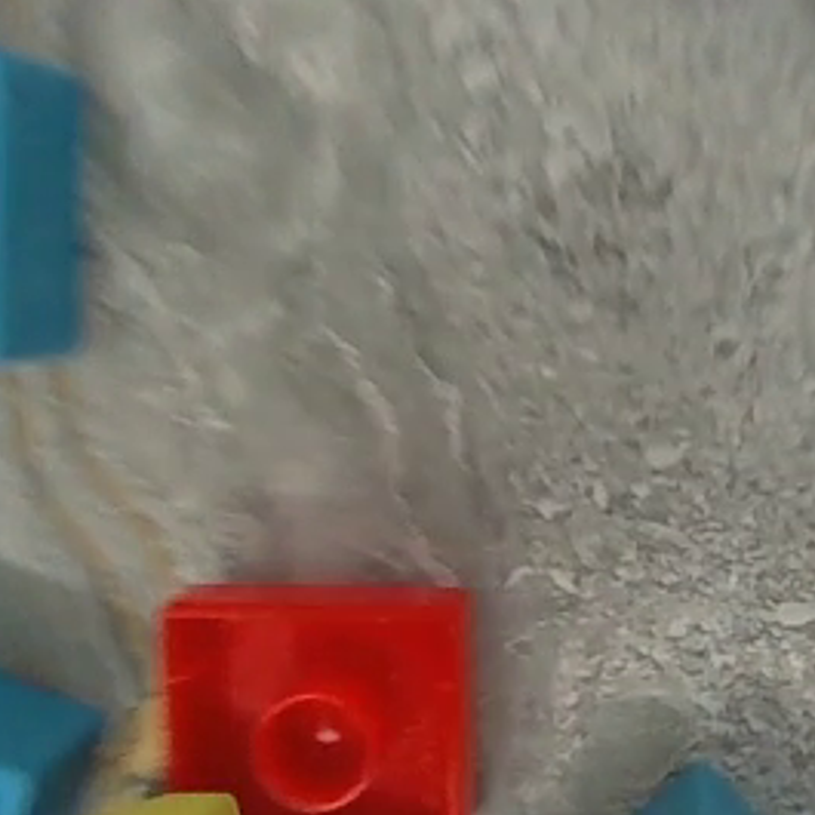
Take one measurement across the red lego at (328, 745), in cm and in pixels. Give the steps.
Real size ≈ 3.2 cm
Edges: (170, 745), (472, 745)
Size in the image = 472 − 170 = 302 px
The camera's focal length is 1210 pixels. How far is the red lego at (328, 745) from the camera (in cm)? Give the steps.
Distance = focal length × real size ÷ size in the image = 1210 × 3.2 ÷ 302 = 12.8 cm
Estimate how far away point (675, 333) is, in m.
0.13
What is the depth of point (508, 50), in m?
0.13
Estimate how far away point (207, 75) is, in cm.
13.2
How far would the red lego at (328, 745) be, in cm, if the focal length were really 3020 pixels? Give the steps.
Distance = focal length × real size ÷ size in the image = 3020 × 3.2 ÷ 302 = 32.0 cm
